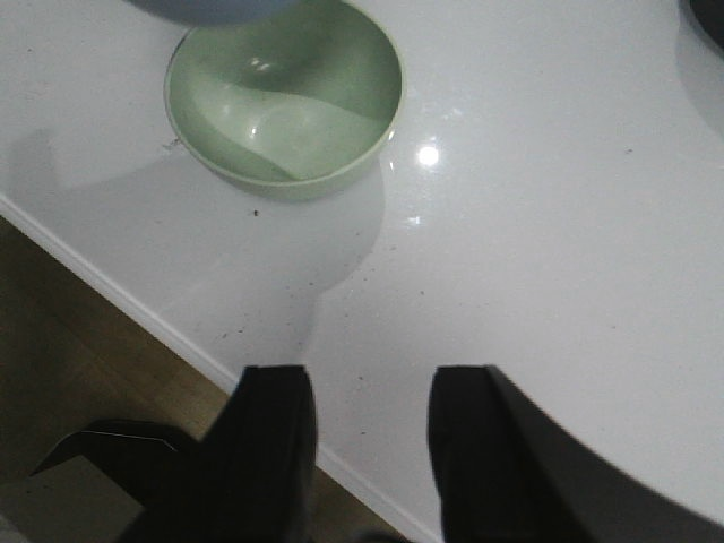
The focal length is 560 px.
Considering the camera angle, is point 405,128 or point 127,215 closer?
point 127,215

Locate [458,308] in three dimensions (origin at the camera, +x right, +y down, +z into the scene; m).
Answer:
(0.059, 0.029, 0.328)

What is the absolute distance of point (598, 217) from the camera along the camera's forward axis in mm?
351

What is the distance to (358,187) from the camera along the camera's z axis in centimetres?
35.7

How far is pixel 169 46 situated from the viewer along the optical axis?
39.8 centimetres

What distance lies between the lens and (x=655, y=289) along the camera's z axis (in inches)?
13.13

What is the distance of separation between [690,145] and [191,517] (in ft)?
1.310

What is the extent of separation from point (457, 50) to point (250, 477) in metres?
0.379

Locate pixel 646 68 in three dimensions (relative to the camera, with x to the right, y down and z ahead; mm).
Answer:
(203, -134, 396)

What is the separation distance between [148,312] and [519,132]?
26.2 centimetres

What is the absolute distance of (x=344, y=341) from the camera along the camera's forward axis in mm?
320

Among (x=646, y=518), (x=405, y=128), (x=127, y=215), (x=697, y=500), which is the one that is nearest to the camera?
(x=646, y=518)

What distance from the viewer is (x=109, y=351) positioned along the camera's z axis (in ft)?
3.474

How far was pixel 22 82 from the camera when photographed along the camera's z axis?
0.386 metres

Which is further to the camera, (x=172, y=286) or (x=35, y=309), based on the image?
(x=35, y=309)

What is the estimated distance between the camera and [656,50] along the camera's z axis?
1.320 ft

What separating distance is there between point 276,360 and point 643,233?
0.236m

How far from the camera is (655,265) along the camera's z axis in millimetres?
339

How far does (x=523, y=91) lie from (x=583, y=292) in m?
0.148

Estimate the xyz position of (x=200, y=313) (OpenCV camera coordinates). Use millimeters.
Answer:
(-92, 32, 325)

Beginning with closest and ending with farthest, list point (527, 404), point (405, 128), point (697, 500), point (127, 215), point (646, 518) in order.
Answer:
1. point (646, 518)
2. point (527, 404)
3. point (697, 500)
4. point (127, 215)
5. point (405, 128)

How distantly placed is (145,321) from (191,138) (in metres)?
0.109

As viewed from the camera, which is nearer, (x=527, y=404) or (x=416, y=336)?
(x=527, y=404)
